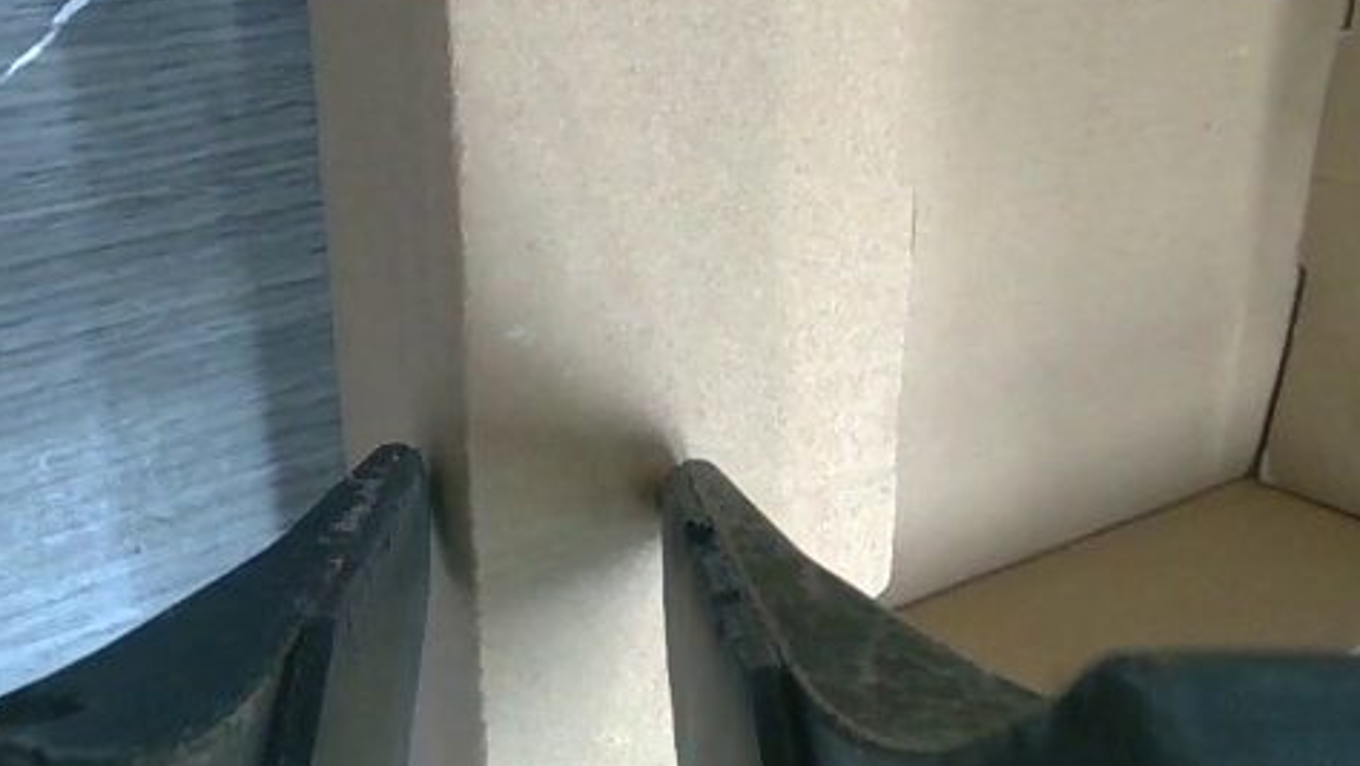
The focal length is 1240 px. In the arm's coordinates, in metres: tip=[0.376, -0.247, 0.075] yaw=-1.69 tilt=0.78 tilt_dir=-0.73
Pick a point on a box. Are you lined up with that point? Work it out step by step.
Box: at (942, 24)
Going straight down, the gripper lands at: (538, 480)
Offset right in the image ≈ 0.117 m
Offset up in the image ≈ 0.052 m
Image right, in the arm's axes = (cos(yaw), sin(yaw)) = (cos(-1.69), sin(-1.69)) = (-0.119, -0.993)
Image up, in the arm's axes = (-sin(yaw), cos(yaw)) = (0.993, -0.119)
Move = offset right * image right + offset up * image up = 0.117 * (-0.119, -0.993) + 0.052 * (0.993, -0.119) = (0.038, -0.122) m
Target = tip + move = (0.376, -0.247) + (0.038, -0.122) = (0.414, -0.369) m
Distance to move = sqrt(0.038^2 + (-0.122)^2) = 0.128 m
Lined up (within 0.02 m)? 0.128 >= 0.02, so no
